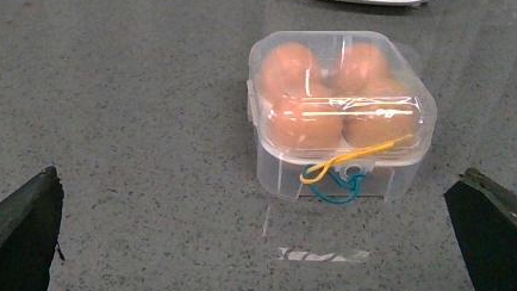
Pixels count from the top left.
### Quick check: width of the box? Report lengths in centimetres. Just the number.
10.4

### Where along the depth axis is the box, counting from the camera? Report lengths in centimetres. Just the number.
27.0

